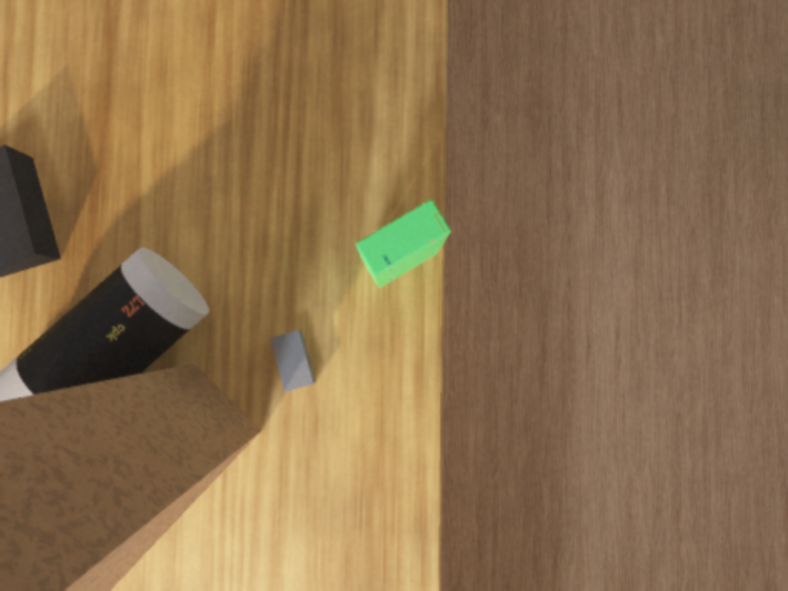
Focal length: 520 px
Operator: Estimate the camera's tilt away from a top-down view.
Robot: 3 degrees
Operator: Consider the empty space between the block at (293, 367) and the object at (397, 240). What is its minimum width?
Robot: 6.5 cm
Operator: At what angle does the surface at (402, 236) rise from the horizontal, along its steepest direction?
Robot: 0 degrees
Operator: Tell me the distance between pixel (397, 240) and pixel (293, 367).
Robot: 13.6 cm
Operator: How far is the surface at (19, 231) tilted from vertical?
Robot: 70 degrees
